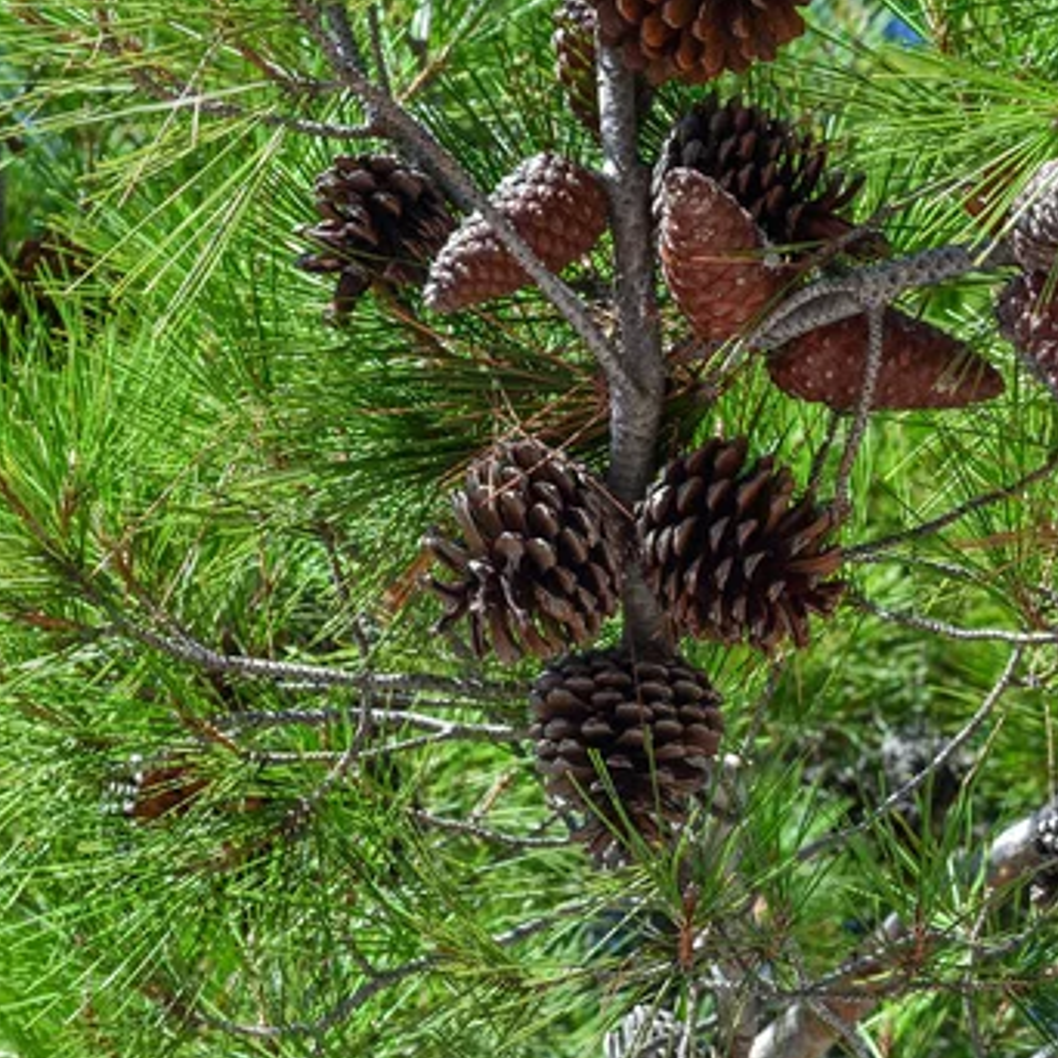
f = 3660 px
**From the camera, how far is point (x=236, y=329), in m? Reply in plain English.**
I'd estimate 1.45 m.

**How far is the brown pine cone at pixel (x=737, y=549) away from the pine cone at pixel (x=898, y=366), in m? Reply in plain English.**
roughly 0.08 m

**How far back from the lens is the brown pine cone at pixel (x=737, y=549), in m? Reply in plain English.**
1.25 m.

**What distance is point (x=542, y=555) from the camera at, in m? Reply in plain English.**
That's 1.24 m.

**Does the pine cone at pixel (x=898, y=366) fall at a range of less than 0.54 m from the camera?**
no

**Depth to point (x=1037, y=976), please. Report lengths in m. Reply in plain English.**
1.35 m or so.

